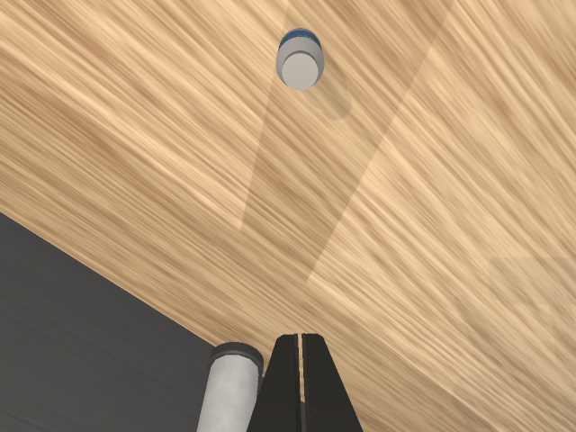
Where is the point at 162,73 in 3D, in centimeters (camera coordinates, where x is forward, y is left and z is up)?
(44.6, 13.4, 15.2)

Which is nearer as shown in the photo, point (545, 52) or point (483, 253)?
point (545, 52)

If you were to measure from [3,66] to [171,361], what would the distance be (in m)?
0.498

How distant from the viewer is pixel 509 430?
76.1 centimetres

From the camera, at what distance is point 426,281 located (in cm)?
58.5

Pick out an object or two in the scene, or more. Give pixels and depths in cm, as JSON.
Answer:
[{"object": "bottle", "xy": [300, 59], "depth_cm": 34.2}]

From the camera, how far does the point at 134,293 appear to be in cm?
61.0

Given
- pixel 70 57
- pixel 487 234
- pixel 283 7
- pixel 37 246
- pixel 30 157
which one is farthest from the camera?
pixel 37 246

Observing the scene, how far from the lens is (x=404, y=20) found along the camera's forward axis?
0.414m

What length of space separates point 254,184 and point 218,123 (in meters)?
0.086

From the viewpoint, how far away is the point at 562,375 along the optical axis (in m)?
0.681

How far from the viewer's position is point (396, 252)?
561 mm

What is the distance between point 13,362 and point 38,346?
0.037 m

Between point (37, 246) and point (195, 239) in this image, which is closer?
point (195, 239)

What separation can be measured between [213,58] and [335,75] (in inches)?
5.07

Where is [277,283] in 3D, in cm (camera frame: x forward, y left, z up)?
(59.4, 1.5, -9.7)

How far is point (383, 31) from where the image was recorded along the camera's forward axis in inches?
16.53

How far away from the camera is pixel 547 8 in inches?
15.97
